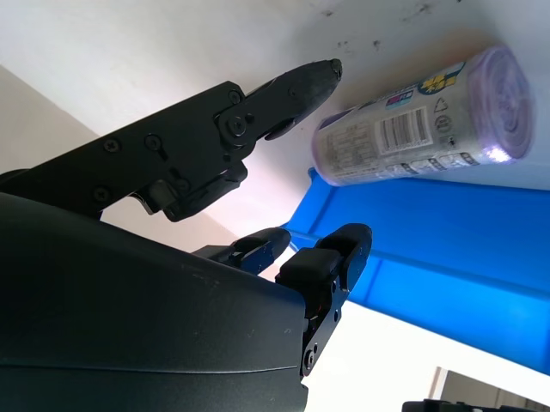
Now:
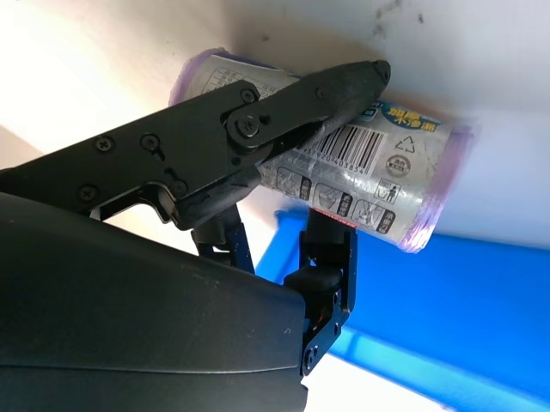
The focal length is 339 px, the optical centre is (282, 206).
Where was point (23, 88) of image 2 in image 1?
[76, 54]
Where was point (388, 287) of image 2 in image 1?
[410, 225]
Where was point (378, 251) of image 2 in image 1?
[401, 198]
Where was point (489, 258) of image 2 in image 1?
[494, 200]
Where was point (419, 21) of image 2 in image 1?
[458, 2]
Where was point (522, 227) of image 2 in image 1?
[523, 173]
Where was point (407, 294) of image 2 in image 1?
[427, 229]
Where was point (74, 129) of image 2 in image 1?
[118, 94]
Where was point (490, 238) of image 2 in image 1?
[496, 184]
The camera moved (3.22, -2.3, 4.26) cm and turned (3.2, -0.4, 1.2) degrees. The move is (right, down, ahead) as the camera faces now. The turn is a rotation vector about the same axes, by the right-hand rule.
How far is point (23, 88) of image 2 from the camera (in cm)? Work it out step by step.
In image 1: (76, 54)
Lens distortion: small
Without the rotation = (76, 54) rotated by (-3.2, 0.4, -1.2) degrees = (81, 81)
Parallax in x = 81 - 23 = 58 px
Pixels from centre = 81 - 282 = -201 px
Depth = (focal length * move right - pixels from centre * move ahead) / parallax = (339 * 3.22 - (-201) * 4.26) / 58 = (1091.58 - (-856.26)) / 58 = 1947.84 / 58 = 33.6 cm
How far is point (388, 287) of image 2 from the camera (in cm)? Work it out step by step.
In image 1: (410, 225)
Lens distortion: small
Without the rotation = (410, 225) rotated by (-3.2, 0.4, -1.2) degrees = (414, 241)
Parallax in y = 241 - 287 = -46 px
Pixels from centre = 241 - 206 = 35 px
Depth = (focal length * move down - pixels from centre * move ahead) / parallax = (339 * (-2.3) - 35 * 4.26) / (-46) = (-779.7 - 149.1) / (-46) = -928.8 / (-46) = 20.2 cm
